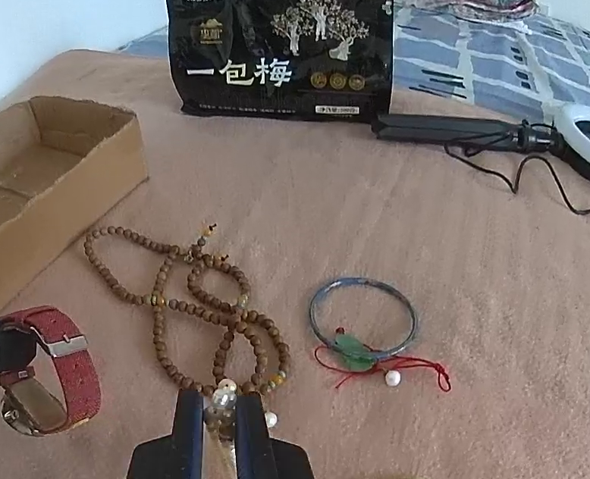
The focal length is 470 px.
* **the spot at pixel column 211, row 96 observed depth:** 0.491m
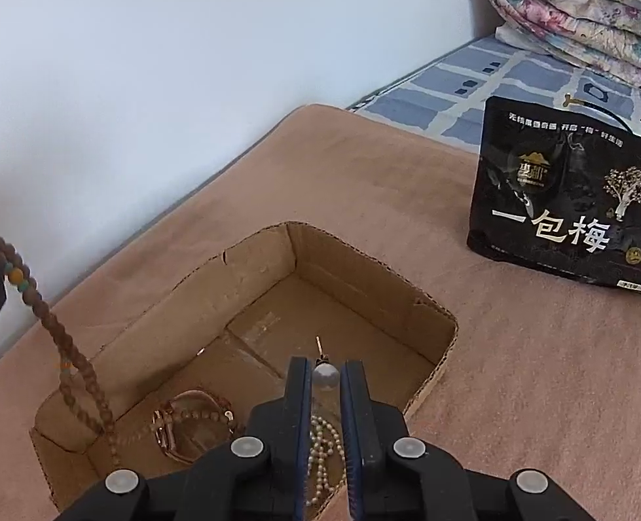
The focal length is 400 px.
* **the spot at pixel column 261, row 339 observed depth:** 0.308m
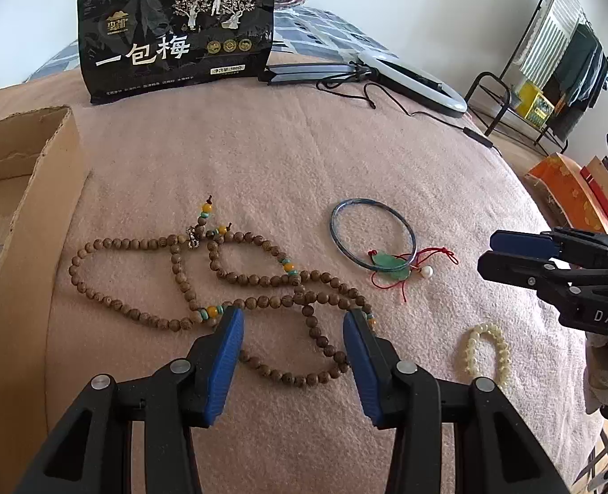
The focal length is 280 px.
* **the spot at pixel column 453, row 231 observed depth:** 0.232m
